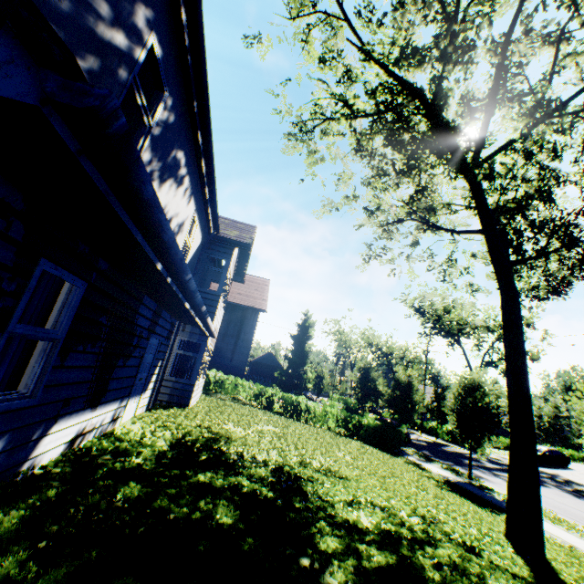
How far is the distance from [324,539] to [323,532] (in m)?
0.13

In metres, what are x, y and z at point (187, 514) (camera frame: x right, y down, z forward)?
(-1.32, 2.80, 3.68)

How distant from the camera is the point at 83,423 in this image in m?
5.08

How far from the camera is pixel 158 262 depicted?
317 centimetres

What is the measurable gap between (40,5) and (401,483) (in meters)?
13.5

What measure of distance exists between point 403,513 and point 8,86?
30.3ft

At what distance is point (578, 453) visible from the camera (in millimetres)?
43625

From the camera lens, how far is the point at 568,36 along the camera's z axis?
28.7 ft

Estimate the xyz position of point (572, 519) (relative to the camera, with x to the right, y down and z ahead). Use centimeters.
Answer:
(1284, 1042, 1336)

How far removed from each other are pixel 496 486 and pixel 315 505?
17652 mm

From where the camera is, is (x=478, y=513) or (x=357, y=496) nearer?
(x=357, y=496)

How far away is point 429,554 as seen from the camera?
4828 mm

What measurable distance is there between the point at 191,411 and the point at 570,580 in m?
10.7

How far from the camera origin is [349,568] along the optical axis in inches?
145

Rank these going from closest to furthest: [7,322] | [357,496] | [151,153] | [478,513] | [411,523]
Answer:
1. [7,322]
2. [151,153]
3. [411,523]
4. [357,496]
5. [478,513]

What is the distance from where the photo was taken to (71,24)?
8.86 feet

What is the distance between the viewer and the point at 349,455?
42.2 feet

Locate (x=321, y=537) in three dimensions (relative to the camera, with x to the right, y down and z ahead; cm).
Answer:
(43, 359, 427)

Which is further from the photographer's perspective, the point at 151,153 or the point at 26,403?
the point at 151,153

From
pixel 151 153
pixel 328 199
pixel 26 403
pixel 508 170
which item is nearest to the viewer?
pixel 26 403

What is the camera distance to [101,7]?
301 centimetres

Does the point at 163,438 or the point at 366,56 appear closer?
the point at 163,438

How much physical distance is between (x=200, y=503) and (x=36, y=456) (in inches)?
90.1
